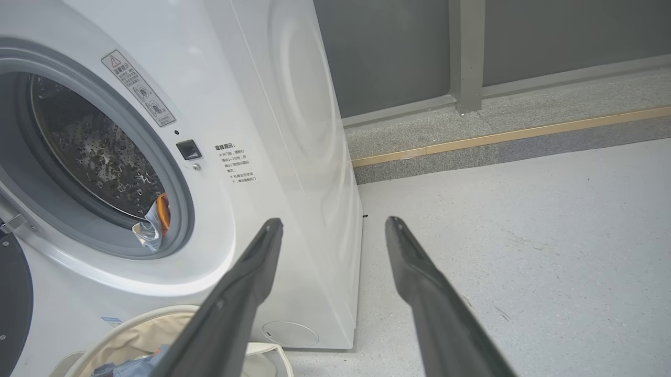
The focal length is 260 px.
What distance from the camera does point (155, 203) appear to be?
411mm

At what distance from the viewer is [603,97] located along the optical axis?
84.3 centimetres

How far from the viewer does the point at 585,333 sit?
0.43m

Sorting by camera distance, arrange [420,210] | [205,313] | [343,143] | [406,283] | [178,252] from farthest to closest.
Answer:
1. [420,210]
2. [343,143]
3. [178,252]
4. [406,283]
5. [205,313]

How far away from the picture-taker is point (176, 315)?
0.46 m

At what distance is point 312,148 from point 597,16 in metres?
1.19

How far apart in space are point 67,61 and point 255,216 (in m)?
0.25

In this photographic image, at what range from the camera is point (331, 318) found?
42.4cm

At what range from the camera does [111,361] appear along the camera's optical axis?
450 mm

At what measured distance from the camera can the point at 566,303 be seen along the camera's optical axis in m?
0.48

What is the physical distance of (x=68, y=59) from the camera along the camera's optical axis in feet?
0.83

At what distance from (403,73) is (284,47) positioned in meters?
0.82

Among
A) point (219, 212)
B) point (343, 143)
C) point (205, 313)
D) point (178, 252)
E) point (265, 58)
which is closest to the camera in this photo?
point (205, 313)

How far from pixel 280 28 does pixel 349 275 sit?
1.518 ft

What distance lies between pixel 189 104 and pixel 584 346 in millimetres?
683

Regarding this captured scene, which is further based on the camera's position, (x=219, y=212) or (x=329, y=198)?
(x=329, y=198)

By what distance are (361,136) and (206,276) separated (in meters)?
0.84

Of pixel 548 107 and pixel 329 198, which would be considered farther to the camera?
pixel 548 107

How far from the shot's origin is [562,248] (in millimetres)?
572

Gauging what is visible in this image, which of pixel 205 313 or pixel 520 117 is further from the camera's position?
pixel 520 117

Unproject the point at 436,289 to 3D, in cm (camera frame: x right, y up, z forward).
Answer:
(3.1, -3.1, 7.9)

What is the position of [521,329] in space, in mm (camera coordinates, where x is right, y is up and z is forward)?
(346, -262, 464)

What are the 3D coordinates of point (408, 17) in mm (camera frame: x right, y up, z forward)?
(269, 621, 924)
